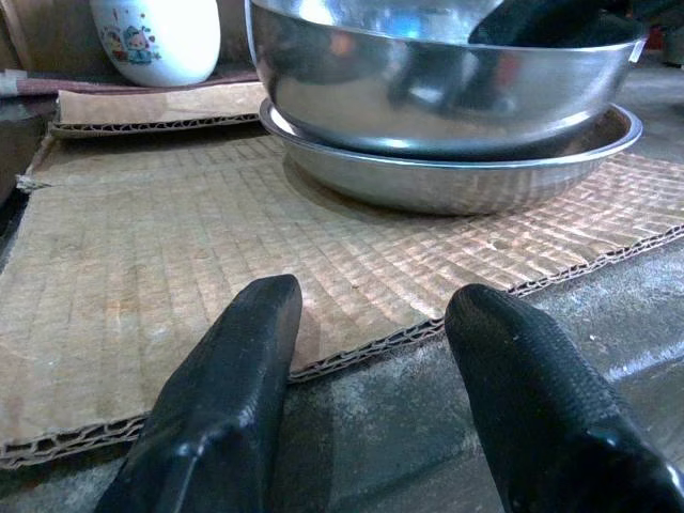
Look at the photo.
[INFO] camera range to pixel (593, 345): 11.6 cm.
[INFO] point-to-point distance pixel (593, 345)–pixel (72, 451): 12.4 cm.
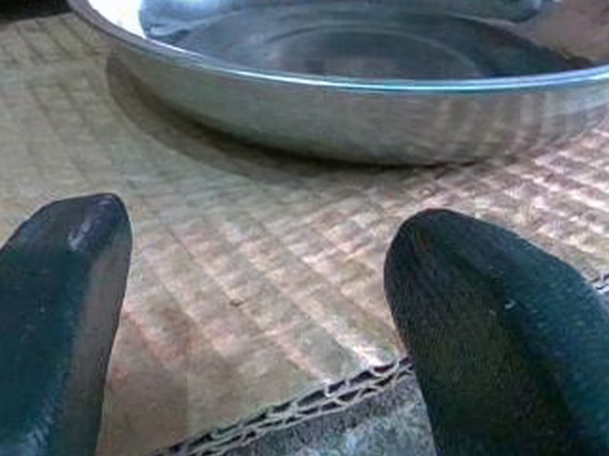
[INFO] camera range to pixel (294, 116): 15.9 cm.
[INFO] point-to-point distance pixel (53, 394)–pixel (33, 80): 16.3 cm.
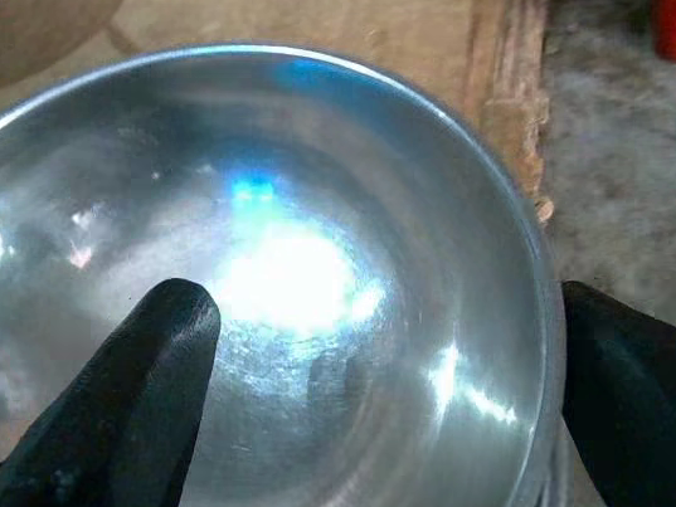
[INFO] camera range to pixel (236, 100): 14.0 cm.
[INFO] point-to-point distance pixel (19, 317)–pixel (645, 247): 20.7 cm.
